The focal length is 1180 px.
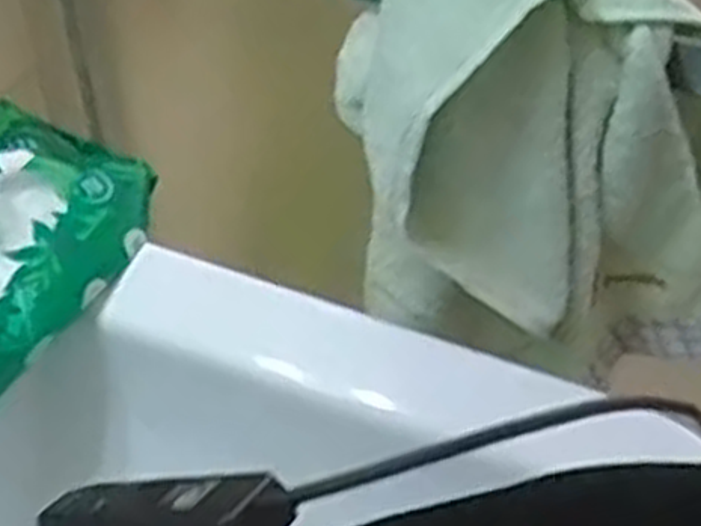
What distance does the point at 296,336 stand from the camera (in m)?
0.627

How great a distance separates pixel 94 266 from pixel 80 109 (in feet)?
0.695

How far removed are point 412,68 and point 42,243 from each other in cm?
22.4

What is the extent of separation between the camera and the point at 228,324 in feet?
2.085

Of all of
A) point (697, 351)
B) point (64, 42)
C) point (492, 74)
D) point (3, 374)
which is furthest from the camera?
point (64, 42)

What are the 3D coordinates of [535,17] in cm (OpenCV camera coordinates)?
(8.4, -11.2, 52.9)

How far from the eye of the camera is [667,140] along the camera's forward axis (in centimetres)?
55.7

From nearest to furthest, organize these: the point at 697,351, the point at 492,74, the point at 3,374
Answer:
the point at 492,74
the point at 3,374
the point at 697,351

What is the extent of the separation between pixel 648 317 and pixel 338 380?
0.181 meters

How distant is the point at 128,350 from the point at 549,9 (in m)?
0.292

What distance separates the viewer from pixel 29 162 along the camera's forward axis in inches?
26.01

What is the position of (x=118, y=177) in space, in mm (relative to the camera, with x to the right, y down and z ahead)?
(-130, -49, 672)

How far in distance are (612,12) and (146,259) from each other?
0.946ft

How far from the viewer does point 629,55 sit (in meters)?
0.532

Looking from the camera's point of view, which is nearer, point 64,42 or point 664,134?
point 664,134

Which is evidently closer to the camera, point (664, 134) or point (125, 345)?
point (664, 134)

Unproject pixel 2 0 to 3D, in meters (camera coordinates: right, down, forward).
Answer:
(-0.222, -0.168, 0.763)

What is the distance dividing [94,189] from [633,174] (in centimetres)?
29.5

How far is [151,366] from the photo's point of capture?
649mm

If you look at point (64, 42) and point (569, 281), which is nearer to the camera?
point (569, 281)

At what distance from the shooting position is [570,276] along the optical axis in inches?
23.56

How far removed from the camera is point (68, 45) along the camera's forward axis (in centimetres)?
79.9

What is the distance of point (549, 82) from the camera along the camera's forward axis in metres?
0.546
